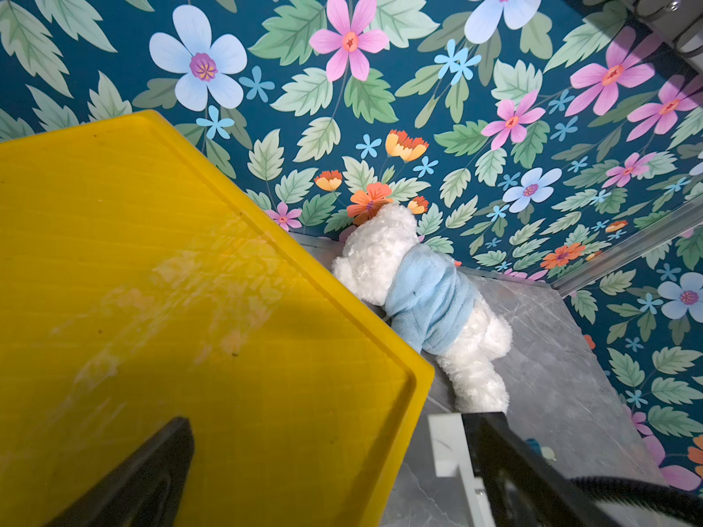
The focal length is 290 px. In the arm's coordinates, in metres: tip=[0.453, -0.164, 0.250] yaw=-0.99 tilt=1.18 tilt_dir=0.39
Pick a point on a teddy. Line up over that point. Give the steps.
Teddy: pixel (387, 268)
Spot straight below the gripper: (324, 439)
Offset right in the image ≈ 0.136 m
Offset up in the image ≈ 0.212 m
Image right, in the arm's axes = (cos(yaw), sin(yaw)) = (cos(-0.99), sin(-0.99)) = (0.549, -0.836)
Image up, in the arm's axes = (-sin(yaw), cos(yaw)) = (0.836, 0.549)
Move = offset right × image right + offset up × image up = 0.136 × (0.549, -0.836) + 0.212 × (0.836, 0.549) = (0.252, 0.003) m
Target = tip + move = (0.453, -0.164) + (0.252, 0.003) = (0.705, -0.161) m
Distance to move = √(0.252² + 0.003²) = 0.252 m
Lined up before the move (within 0.02 m)? 0.252 ≥ 0.02, so no
